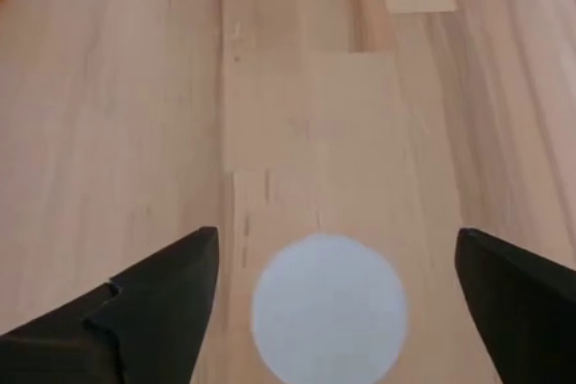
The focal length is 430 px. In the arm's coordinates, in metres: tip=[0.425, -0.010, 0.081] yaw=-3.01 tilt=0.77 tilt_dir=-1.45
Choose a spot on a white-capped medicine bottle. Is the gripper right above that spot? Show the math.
White-capped medicine bottle: at (327, 314)
Spot straight below the gripper: (337, 261)
Error right in the picture: about -0.003 m
Error up in the picture: about -0.015 m
Picture right, in the arm's axes = (cos(yaw), sin(yaw)) = (cos(-3.01), sin(-3.01)) = (-0.991, -0.131)
Picture up, in the arm's axes = (-sin(yaw), cos(yaw)) = (0.131, -0.991)
Move = error right * picture right + error up * picture up = -0.003 * (-0.991, -0.131) + (-0.015) * (0.131, -0.991) = (0.001, 0.015) m
Target = tip + move = (0.425, -0.010) + (0.001, 0.015) = (0.426, 0.005) m
Length of the move = sqrt(0.001^2 + 0.015^2) = 0.015 m
Lined up (within 0.02 m)? 0.015 < 0.02, so yes
